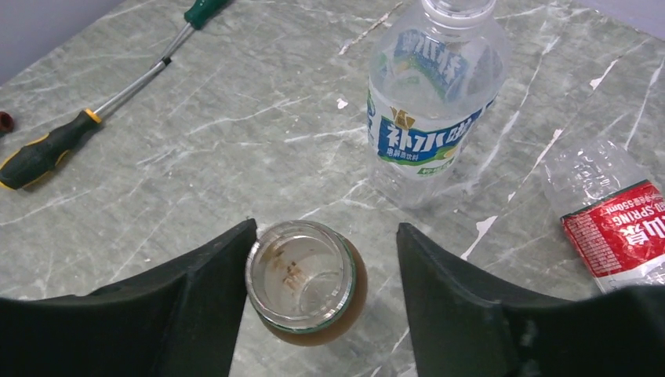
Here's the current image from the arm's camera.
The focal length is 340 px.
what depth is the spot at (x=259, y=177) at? Looks like 12.6 in.
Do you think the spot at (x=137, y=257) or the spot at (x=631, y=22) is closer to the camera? The spot at (x=137, y=257) is closest.
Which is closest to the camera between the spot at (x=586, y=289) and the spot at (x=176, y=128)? the spot at (x=586, y=289)
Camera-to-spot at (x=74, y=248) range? Approximately 12.1 in.
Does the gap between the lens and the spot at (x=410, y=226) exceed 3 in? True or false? true
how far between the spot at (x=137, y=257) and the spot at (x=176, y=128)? Straight line: 5.2 in.
